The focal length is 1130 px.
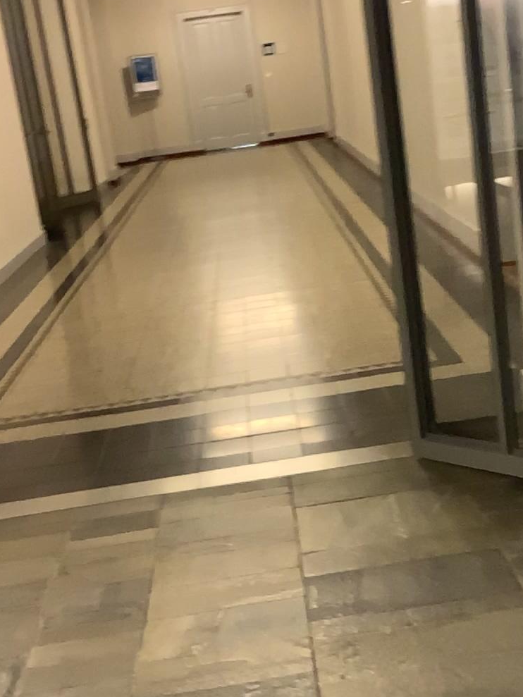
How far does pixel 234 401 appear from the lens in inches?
193

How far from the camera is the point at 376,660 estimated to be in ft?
9.12

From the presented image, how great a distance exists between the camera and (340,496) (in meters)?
3.80

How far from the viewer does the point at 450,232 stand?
457 centimetres

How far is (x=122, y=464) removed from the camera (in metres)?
4.42

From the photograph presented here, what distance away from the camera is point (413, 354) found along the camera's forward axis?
3977 mm

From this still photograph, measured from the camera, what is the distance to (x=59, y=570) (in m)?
3.56

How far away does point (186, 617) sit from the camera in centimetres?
314
